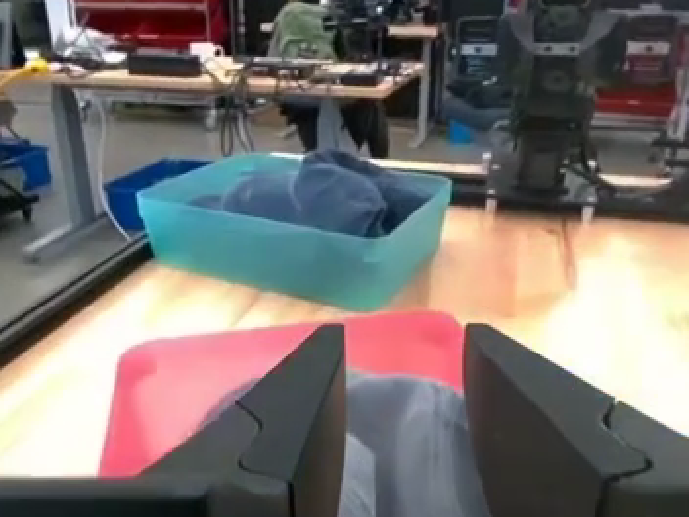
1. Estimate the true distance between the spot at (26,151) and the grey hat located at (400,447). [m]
roughly 3.53 m
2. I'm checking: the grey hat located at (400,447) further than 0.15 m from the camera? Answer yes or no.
yes
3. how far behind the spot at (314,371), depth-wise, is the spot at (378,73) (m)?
2.13 m farther.
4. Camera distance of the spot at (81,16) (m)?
The depth is 4.77 m.
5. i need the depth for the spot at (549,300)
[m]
Roughly 0.54 m from the viewpoint.
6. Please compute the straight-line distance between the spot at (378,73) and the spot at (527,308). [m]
It comes to 1.83 m.
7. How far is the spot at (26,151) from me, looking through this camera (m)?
It's 3.27 m away.
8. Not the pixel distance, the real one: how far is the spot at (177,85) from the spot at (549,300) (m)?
~1.90 m
